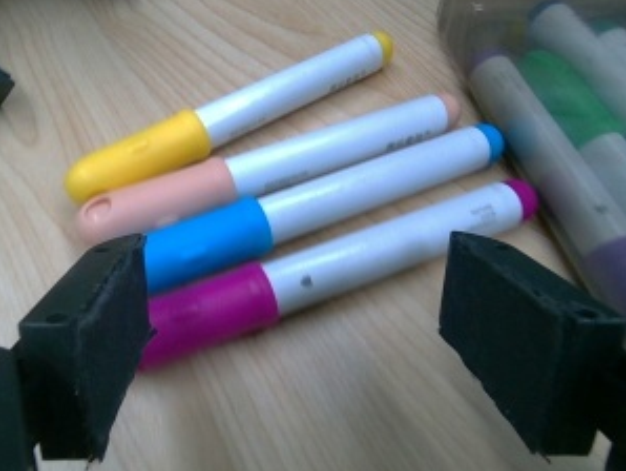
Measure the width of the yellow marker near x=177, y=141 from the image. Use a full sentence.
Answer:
To fit around the yellow marker near x=177, y=141, the fingers should spread 1.4 cm.
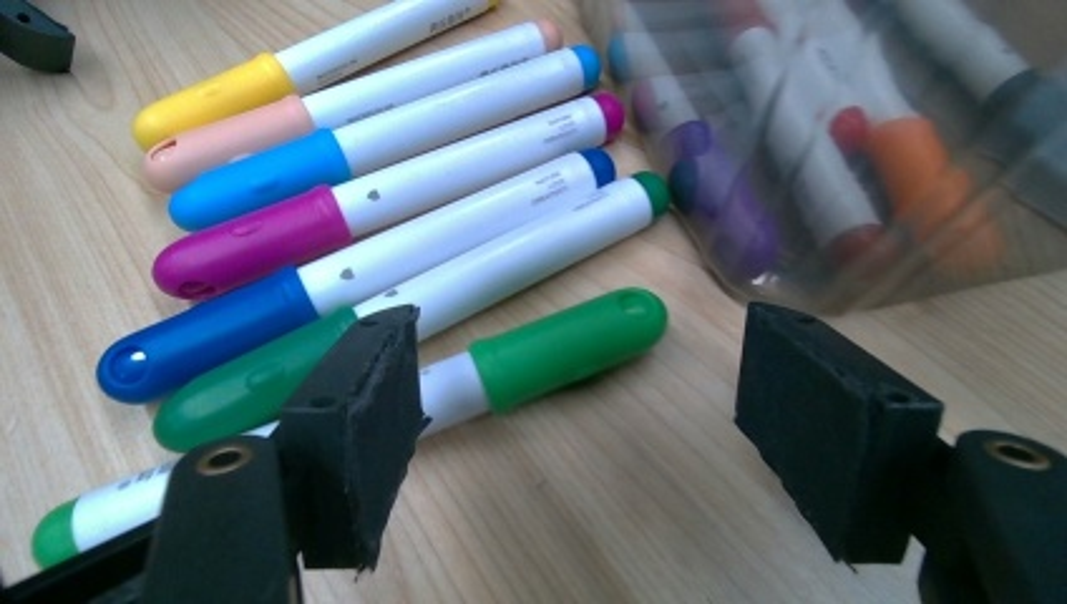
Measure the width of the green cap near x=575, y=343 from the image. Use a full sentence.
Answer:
To fit around the green cap near x=575, y=343, the fingers should spread 1.5 cm.
